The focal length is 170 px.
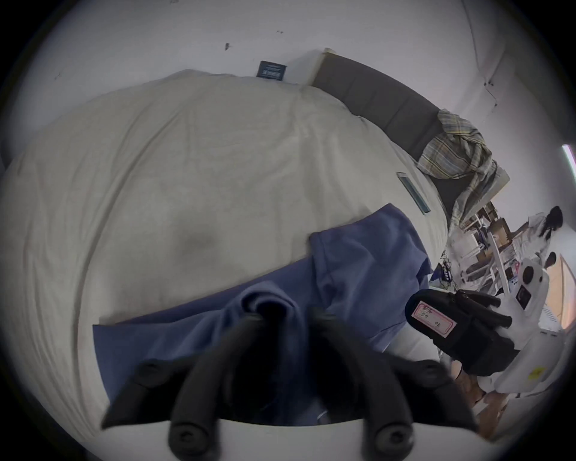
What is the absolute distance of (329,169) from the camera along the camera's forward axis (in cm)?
31.9

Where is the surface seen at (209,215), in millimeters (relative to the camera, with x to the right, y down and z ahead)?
(-93, -18, 189)

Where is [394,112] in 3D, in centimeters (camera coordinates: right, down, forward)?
(46.1, -51.9, 53.3)

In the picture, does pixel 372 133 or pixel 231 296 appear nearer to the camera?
pixel 231 296

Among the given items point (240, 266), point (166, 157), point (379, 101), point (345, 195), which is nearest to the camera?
point (240, 266)

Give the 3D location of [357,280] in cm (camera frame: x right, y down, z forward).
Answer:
(7.2, 5.1, 16.4)

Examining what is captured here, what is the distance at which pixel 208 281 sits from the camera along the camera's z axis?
15.3cm

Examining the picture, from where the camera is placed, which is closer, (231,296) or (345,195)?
(231,296)

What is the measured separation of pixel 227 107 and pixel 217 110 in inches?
1.36

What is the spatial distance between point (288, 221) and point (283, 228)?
0.044ft

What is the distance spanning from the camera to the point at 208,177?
0.215 meters

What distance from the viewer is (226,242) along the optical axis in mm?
180

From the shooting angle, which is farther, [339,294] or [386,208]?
[386,208]

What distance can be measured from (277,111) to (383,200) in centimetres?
36.2

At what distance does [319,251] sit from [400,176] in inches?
18.51

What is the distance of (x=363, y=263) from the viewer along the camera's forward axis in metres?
0.177

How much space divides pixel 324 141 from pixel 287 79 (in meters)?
0.907

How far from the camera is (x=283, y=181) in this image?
0.260m

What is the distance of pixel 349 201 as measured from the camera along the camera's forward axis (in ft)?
0.951

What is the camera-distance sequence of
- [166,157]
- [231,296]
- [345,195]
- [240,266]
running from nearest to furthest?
[231,296], [240,266], [166,157], [345,195]

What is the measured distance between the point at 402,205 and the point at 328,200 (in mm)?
242

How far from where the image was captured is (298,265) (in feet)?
0.612

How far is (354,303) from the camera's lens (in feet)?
0.491
